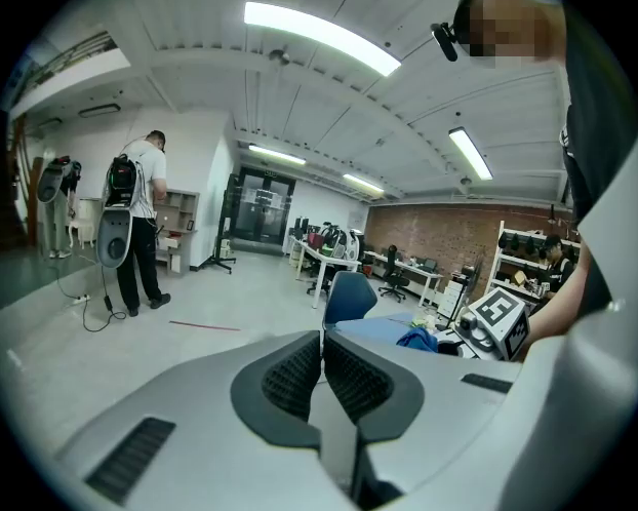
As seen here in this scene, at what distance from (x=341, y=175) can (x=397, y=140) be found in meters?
2.362

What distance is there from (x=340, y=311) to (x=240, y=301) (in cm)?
147.9

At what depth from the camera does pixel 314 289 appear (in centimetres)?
293.0

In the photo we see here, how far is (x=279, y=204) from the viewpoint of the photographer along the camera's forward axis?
511.5cm

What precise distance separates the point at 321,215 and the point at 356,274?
4.486m

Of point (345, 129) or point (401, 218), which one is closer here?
point (345, 129)

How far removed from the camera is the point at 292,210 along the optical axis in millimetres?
5170

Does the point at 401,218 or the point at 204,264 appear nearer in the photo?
the point at 204,264

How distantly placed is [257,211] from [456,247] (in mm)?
5834

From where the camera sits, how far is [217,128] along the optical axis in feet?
6.416

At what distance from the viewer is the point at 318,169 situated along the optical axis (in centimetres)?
424.1

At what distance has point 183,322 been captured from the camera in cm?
119.5

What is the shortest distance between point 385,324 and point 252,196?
5.350m

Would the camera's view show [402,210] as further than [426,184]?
Yes

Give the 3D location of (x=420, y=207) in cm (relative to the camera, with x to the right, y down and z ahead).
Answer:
(297.5, -141.6, 399.9)

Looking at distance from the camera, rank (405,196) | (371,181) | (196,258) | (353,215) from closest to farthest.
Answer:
1. (196,258)
2. (371,181)
3. (405,196)
4. (353,215)

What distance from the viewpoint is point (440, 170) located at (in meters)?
2.271

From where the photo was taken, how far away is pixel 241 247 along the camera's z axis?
15.975 ft

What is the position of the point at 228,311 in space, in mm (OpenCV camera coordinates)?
(-1073, 660, 1633)

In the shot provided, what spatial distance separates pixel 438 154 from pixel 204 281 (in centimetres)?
451.1

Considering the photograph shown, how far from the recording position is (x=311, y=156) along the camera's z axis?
336.6 cm

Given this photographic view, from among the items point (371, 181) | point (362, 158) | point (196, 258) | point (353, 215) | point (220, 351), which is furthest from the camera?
point (353, 215)

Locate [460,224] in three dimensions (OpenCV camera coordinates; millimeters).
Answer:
(3367, -755, 2912)
